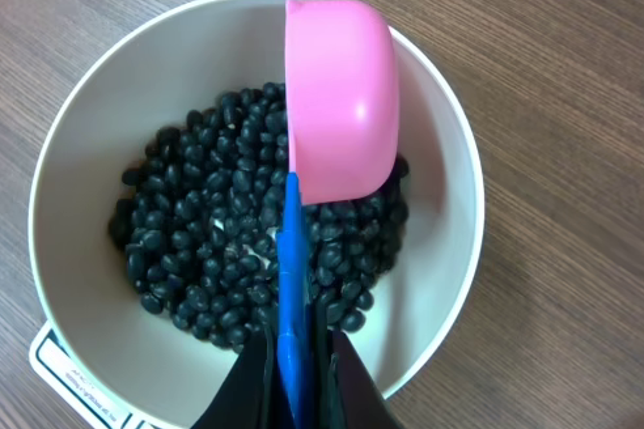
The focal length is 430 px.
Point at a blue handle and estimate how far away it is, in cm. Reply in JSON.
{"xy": [293, 243], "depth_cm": 9.0}
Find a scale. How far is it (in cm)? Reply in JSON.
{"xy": [54, 365], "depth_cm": 23.6}
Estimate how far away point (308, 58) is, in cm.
12.3
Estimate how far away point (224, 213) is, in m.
0.209
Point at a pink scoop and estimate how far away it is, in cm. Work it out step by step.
Position in the image: (342, 81)
Opposite edges: (286, 101), (398, 96)
Apparent size = sqrt((398 - 286)^2 + (101 - 96)^2) = 112 px
True size ≈ 3.2 cm
Distance from the camera = focal length * true size / apparent size = 430 * 3.2 / 112 = 12.3 cm
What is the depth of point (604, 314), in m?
0.224
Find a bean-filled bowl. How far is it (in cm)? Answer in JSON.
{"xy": [156, 199], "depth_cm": 20.1}
